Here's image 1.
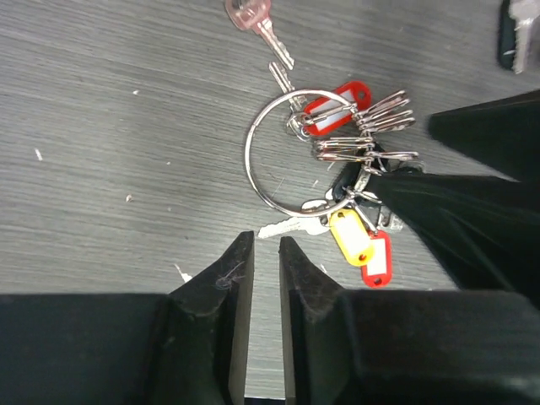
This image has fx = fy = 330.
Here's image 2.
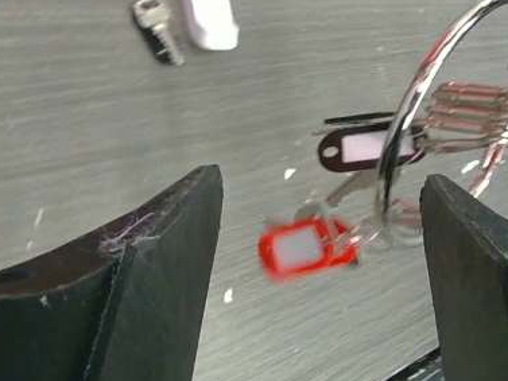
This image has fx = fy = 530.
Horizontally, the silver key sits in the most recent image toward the left.
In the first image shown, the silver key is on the right.
